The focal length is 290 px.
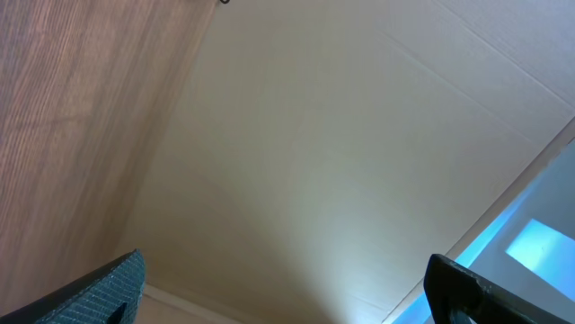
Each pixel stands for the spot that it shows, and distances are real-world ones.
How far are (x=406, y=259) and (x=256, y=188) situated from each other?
0.422m

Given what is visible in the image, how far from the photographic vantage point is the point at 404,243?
2.337 ft

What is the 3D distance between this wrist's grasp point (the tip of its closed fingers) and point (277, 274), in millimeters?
691

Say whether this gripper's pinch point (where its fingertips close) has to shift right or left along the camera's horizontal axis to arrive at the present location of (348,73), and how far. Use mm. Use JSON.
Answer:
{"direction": "right", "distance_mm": 123}

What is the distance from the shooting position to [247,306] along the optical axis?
0.776 meters

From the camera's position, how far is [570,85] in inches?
22.81

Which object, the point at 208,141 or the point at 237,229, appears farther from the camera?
the point at 237,229

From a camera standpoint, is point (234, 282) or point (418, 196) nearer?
point (418, 196)

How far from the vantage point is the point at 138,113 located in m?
0.425

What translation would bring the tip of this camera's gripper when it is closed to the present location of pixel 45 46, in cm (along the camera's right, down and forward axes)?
(-16.9, -11.6, 10.9)

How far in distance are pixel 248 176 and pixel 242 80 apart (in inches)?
8.02

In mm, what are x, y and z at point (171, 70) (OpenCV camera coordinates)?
(-181, -145, 464)

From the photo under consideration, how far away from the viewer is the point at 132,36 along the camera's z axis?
1.003ft

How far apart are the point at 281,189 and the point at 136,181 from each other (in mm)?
298

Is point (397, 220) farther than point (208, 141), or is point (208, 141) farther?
point (397, 220)

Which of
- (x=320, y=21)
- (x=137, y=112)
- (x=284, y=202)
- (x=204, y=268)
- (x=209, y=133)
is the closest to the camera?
(x=137, y=112)

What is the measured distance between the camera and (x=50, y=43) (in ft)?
0.679

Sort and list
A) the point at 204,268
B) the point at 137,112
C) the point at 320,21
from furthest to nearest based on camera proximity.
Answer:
the point at 204,268 → the point at 320,21 → the point at 137,112

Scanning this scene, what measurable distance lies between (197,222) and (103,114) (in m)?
0.401

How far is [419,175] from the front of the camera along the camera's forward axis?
646 mm

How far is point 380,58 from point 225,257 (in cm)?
56.7

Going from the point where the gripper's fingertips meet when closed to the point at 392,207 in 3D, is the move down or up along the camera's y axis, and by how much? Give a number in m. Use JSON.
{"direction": "down", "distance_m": 0.072}

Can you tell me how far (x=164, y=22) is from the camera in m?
0.362

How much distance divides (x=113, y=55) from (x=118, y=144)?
0.510 feet

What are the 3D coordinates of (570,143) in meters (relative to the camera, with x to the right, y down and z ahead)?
(0.617, -0.038, 0.624)

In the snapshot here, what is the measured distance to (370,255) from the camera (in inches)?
28.46

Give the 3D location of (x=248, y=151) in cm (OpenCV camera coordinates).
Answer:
(-7.6, -2.0, 61.6)
